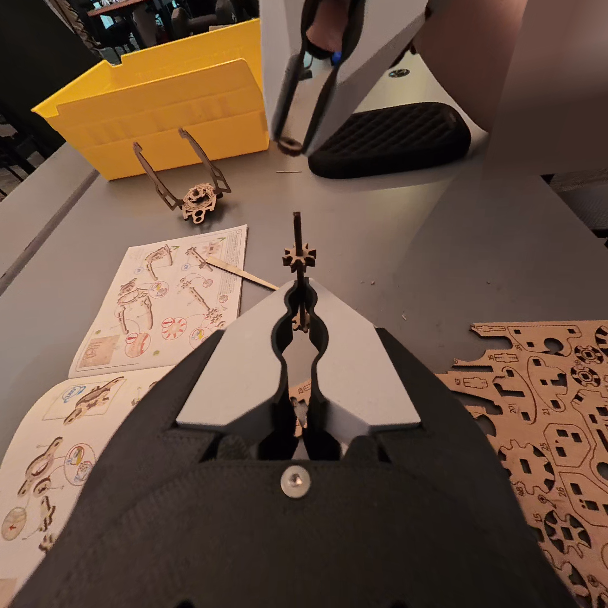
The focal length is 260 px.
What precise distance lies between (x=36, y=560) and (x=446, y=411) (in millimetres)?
223

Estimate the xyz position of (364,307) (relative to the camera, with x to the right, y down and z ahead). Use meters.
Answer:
(0.047, 0.003, 0.199)

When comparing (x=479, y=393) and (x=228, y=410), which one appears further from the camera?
(x=479, y=393)

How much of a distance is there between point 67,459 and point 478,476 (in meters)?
0.217

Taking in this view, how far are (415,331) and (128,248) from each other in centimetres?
31.3

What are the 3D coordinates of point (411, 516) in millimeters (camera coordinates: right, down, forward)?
(19, 38, 45)

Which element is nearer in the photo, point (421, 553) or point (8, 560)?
point (421, 553)

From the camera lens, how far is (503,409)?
0.143 meters

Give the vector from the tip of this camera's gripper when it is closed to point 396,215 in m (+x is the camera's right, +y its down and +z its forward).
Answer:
(0.092, -0.072, 0.097)

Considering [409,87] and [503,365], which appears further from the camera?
[409,87]

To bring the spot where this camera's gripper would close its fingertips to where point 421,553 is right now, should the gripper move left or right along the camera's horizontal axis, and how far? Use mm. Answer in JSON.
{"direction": "right", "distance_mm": 20}

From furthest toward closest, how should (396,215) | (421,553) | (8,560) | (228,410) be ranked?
(396,215) > (8,560) > (228,410) > (421,553)

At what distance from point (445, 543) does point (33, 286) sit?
1.357ft

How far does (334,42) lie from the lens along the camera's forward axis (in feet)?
0.498

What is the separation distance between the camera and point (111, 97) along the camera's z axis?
1.000 feet

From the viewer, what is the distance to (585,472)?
123 millimetres

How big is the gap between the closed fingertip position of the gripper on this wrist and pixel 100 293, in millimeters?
234

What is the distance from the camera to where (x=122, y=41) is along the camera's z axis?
3330 millimetres

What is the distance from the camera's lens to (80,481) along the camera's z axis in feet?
0.492

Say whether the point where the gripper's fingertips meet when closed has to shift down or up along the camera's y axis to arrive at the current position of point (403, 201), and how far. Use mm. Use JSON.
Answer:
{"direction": "up", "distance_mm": 90}

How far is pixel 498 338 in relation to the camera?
0.169 metres

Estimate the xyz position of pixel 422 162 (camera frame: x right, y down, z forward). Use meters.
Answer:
(0.130, -0.155, 0.279)

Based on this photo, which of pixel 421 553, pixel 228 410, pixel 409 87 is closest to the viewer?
pixel 421 553

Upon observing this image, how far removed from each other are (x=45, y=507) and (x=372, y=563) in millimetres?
207

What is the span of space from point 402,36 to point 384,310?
14.6 centimetres

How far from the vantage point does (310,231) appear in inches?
10.18

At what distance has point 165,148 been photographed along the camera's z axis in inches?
14.26
